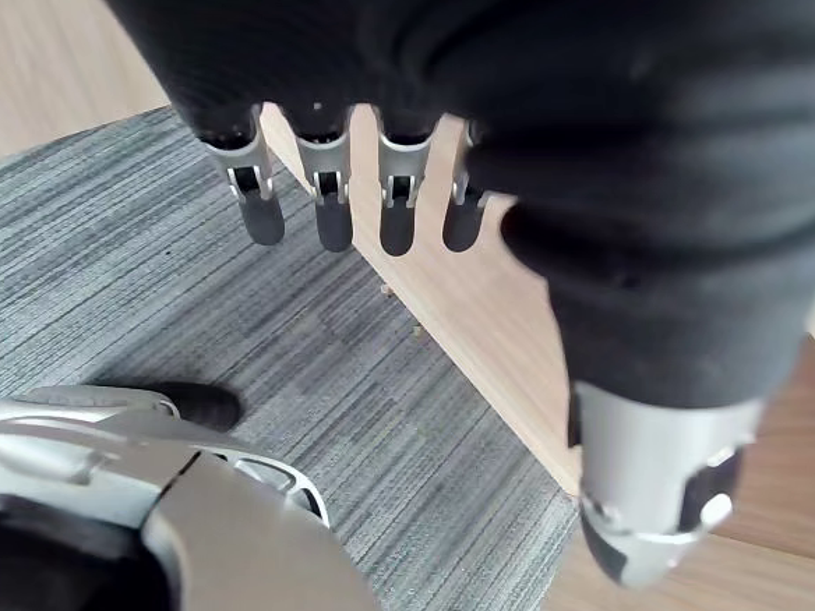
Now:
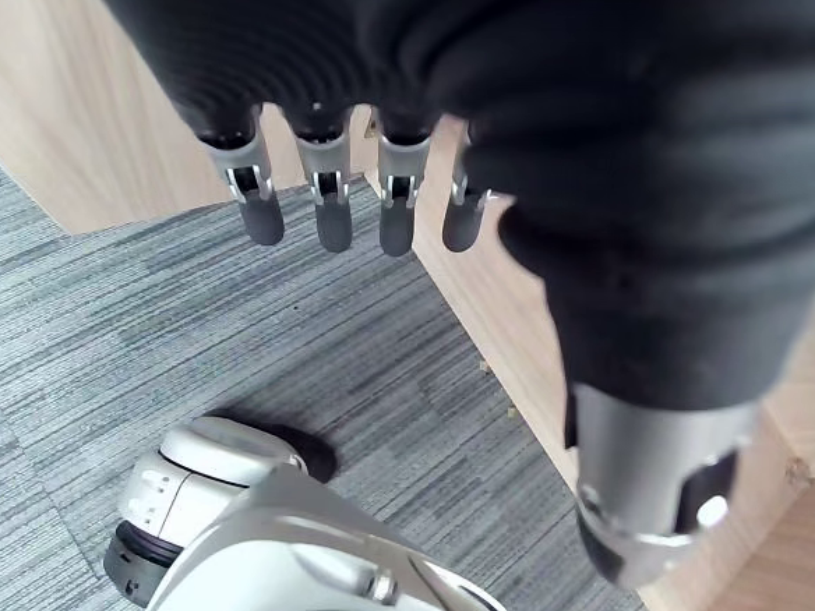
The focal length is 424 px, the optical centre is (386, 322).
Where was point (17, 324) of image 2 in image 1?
out of view
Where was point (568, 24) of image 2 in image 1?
on the gripper
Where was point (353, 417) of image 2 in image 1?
[253, 360]
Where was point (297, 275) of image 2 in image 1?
[165, 218]
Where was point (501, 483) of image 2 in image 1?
[414, 400]
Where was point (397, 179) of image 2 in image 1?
on the gripper
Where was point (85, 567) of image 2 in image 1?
out of view
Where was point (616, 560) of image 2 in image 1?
on the gripper
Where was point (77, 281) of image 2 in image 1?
out of view
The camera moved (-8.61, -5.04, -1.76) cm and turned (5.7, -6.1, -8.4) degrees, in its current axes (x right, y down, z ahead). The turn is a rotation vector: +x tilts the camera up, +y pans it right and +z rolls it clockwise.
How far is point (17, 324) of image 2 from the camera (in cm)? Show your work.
Match in image 1: out of view, so can't triangulate
Estimated depth ≈ 54.1 cm
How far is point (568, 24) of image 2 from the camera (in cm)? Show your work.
Match in image 1: it moves with the camera, so can't triangulate
Estimated depth ≈ 4.0 cm
